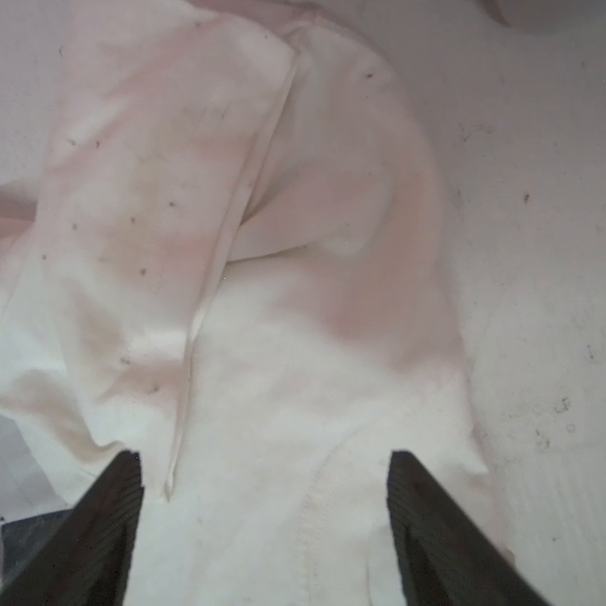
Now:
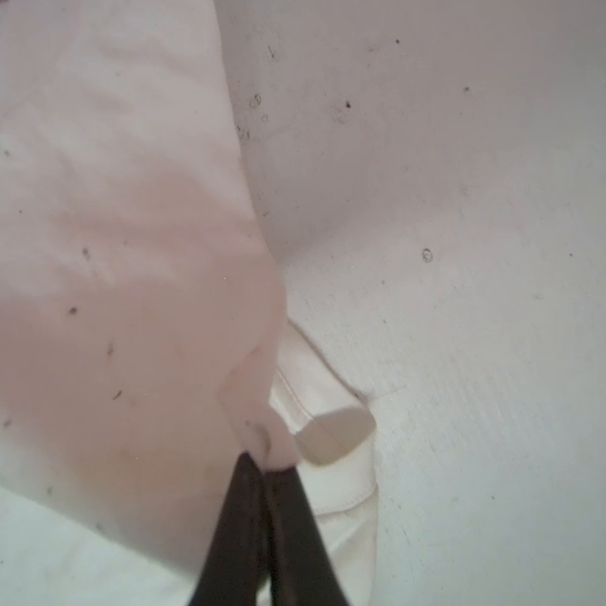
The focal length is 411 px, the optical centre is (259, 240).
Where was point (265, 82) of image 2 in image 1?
[577, 386]
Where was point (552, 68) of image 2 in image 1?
out of view
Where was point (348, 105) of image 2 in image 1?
out of view
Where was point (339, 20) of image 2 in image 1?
out of view
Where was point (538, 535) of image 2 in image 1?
out of view
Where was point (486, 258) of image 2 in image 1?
out of view
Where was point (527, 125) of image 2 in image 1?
out of view
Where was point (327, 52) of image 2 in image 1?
out of view
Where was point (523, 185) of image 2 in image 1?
out of view
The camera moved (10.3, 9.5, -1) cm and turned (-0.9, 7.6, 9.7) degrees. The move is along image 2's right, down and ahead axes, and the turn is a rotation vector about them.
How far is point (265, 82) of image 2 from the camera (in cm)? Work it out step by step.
Same point in image 1: (577, 386)
Lens distortion: small, but non-square pixels can throw off triangulation
Estimated depth: about 18.1 cm
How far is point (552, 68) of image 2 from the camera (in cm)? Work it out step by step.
Same point in image 1: out of view, so can't triangulate
Estimated depth: about 18.7 cm
